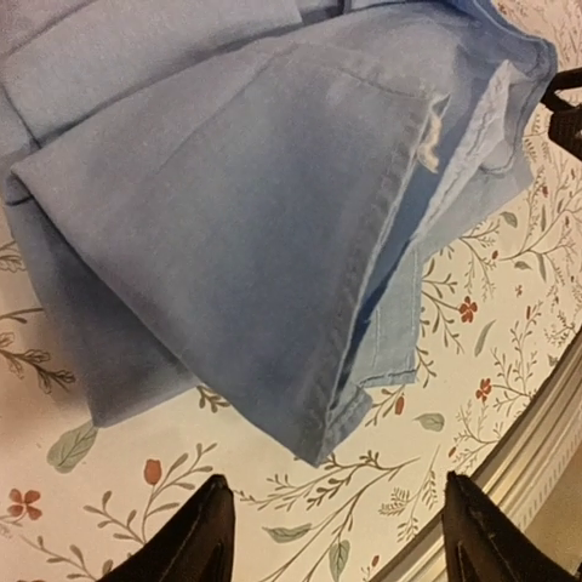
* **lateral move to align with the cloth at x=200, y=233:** 34 millimeters to the left
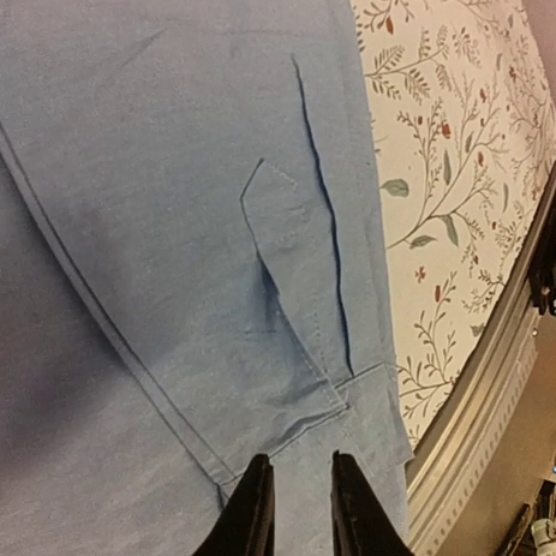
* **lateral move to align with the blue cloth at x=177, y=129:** 44 millimeters to the left
